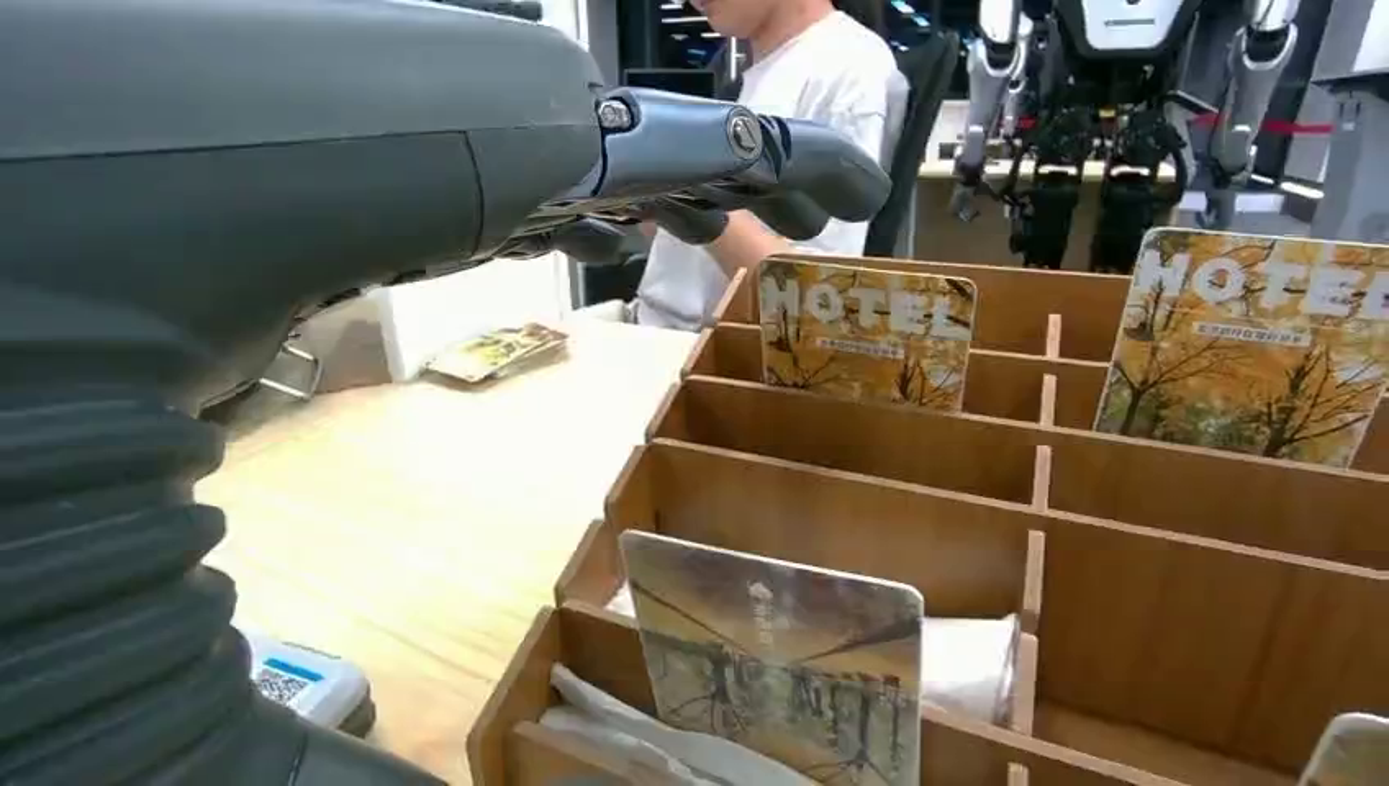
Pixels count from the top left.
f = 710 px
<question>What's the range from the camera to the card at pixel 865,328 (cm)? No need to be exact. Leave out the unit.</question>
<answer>18</answer>
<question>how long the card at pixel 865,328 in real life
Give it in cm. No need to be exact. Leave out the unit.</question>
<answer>5</answer>
